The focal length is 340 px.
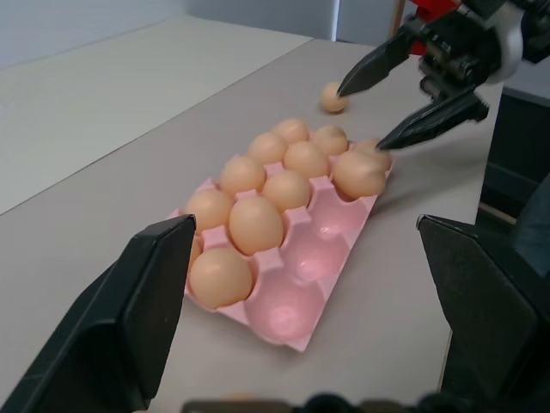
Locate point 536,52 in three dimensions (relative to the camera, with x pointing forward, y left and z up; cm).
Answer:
(25.1, -19.6, 11.8)

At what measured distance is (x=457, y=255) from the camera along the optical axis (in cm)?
8.4

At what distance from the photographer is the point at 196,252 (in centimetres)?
23.0

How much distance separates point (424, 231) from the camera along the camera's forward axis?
0.332 ft

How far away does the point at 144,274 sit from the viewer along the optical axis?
0.219 ft

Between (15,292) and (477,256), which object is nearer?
(477,256)

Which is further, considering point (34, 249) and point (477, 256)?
point (34, 249)

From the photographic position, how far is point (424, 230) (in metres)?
0.100

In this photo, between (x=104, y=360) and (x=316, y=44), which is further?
(x=316, y=44)

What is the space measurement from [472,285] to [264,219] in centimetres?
16.8

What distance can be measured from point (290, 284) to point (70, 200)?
230 mm

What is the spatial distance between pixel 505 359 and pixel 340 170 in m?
0.223

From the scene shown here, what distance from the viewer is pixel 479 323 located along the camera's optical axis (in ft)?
0.245

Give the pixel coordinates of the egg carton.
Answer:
(296, 332)

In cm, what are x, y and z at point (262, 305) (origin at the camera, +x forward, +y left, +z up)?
(22.0, 0.8, -6.2)

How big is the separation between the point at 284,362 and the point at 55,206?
0.251 metres

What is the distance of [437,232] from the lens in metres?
0.093

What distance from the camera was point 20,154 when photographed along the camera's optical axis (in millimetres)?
377
